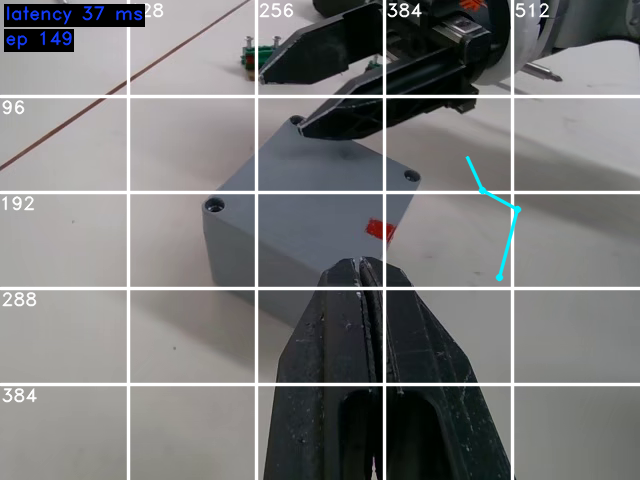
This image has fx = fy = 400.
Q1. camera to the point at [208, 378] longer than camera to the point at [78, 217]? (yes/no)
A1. no

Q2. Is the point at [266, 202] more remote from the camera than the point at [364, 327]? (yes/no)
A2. yes

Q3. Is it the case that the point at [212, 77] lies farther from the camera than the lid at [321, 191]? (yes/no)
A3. yes

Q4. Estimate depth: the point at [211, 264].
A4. 176 millimeters

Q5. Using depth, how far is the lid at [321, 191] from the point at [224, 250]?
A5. 47 millimeters

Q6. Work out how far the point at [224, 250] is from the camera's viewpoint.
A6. 162 millimeters

